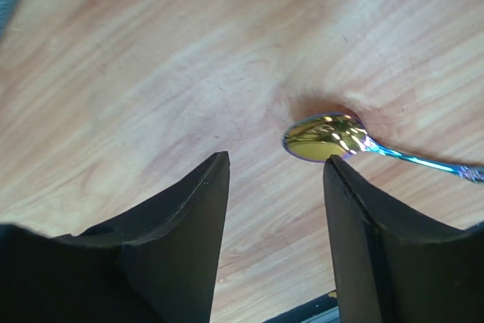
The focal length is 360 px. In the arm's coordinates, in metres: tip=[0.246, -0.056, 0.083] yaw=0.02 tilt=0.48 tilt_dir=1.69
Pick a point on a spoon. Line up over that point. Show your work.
Spoon: pixel (331, 133)
Spot straight below the gripper: (282, 102)
Error right in the picture ≈ 0.028 m
Error up in the picture ≈ -0.013 m
Picture right, in the arm's axes = (cos(yaw), sin(yaw)) = (cos(0.02), sin(0.02)) = (1.000, 0.020)
Picture up, in the arm's axes = (-sin(yaw), cos(yaw)) = (-0.020, 1.000)
Move = error right * picture right + error up * picture up = 0.028 * (1.000, 0.020) + (-0.013) * (-0.020, 1.000) = (0.028, -0.012) m
New position = tip + move = (0.246, -0.056) + (0.028, -0.012) = (0.274, -0.068) m
Length of the move = sqrt(0.028^2 + (-0.012)^2) = 0.030 m
Lined up to begin with (within 0.02 m)? 0.030 >= 0.02, so no
